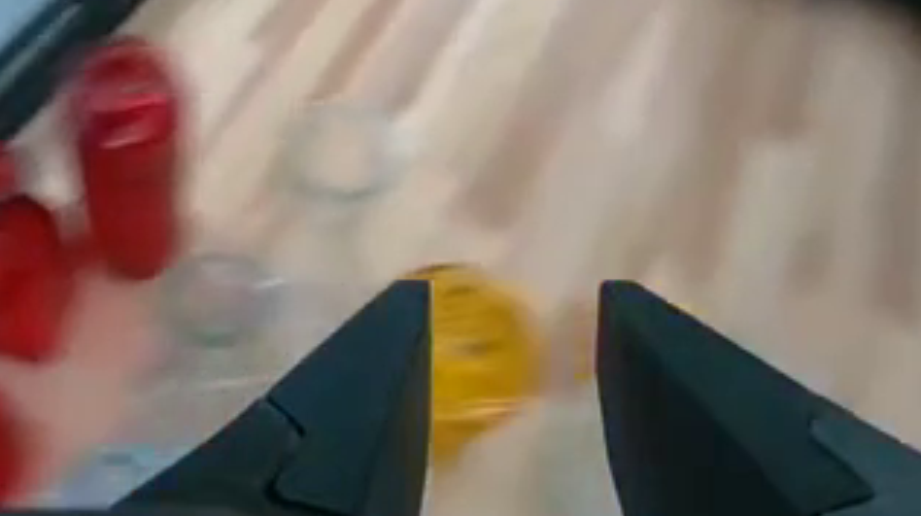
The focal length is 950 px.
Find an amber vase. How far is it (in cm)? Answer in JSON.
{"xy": [479, 345], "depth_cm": 37.3}
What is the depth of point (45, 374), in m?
0.42
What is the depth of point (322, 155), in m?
0.57
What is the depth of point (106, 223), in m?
0.42
